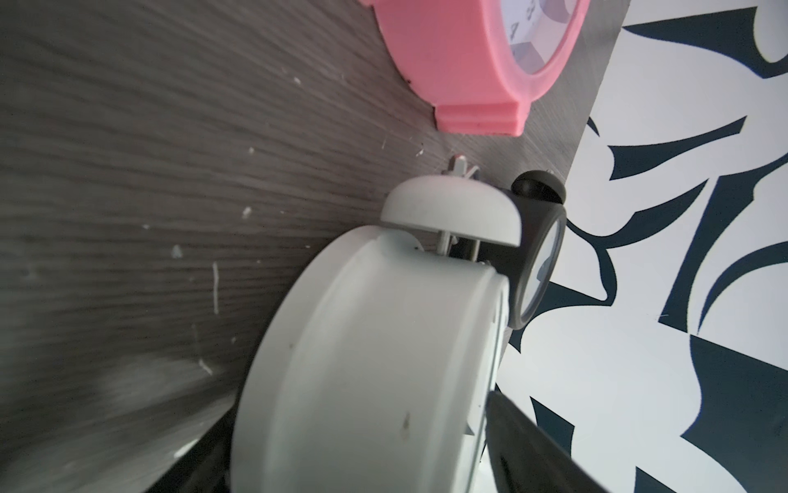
The along-axis distance from the fingertips to the pink clock at [480, 55] works out to 3.7cm.
For the jaws to point directly at the pink clock at [480, 55], the camera frame direction is up.
